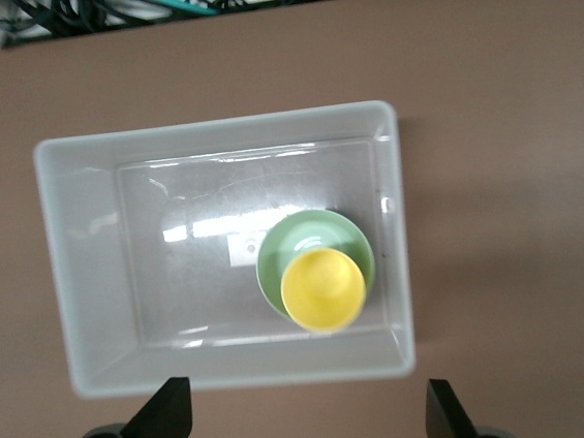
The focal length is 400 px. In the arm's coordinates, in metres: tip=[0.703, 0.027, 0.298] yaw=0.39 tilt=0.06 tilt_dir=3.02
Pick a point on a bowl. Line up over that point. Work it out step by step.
Bowl: at (301, 237)
Going straight down, the gripper lands at: (335, 306)
Offset right in the image ≈ -0.043 m
Offset up in the image ≈ 0.064 m
Image right, in the arm's axes = (cos(yaw), sin(yaw)) = (cos(0.39), sin(0.39)) = (0.925, 0.380)
Image up, in the arm's axes = (-sin(yaw), cos(yaw)) = (-0.380, 0.925)
Move = offset right * image right + offset up * image up = -0.043 * (0.925, 0.380) + 0.064 * (-0.380, 0.925) = (-0.064, 0.043) m
Goal = tip + move = (0.703, 0.027) + (-0.064, 0.043) = (0.639, 0.070) m
Length of the move = sqrt((-0.064)^2 + 0.043^2) = 0.077 m
Lined up to begin with (within 0.02 m)? 0.077 >= 0.02, so no
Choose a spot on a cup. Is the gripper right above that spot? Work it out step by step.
Cup: at (323, 289)
Going straight down, the gripper lands at: (335, 306)
Offset right in the image ≈ -0.013 m
Offset up in the image ≈ 0.015 m
Image right, in the arm's axes = (cos(yaw), sin(yaw)) = (cos(0.39), sin(0.39)) = (0.925, 0.380)
Image up, in the arm's axes = (-sin(yaw), cos(yaw)) = (-0.380, 0.925)
Move = offset right * image right + offset up * image up = -0.013 * (0.925, 0.380) + 0.015 * (-0.380, 0.925) = (-0.018, 0.009) m
Goal = tip + move = (0.703, 0.027) + (-0.018, 0.009) = (0.685, 0.036) m
Length of the move = sqrt((-0.018)^2 + 0.009^2) = 0.02012 m
Lined up (within 0.02 m)? 0.02012 >= 0.02, so no
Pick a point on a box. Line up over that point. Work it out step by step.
Box: at (62, 270)
Going straight down, the gripper lands at: (335, 306)
Offset right in the image ≈ -0.254 m
Offset up in the image ≈ 0.039 m
Image right, in the arm's axes = (cos(yaw), sin(yaw)) = (cos(0.39), sin(0.39)) = (0.925, 0.380)
Image up, in the arm's axes = (-sin(yaw), cos(yaw)) = (-0.380, 0.925)
Move = offset right * image right + offset up * image up = -0.254 * (0.925, 0.380) + 0.039 * (-0.380, 0.925) = (-0.250, -0.060) m
Goal = tip + move = (0.703, 0.027) + (-0.250, -0.060) = (0.453, -0.033) m
Length of the move = sqrt((-0.250)^2 + (-0.060)^2) = 0.257 m
Lined up to begin with (within 0.02 m)? 0.257 >= 0.02, so no
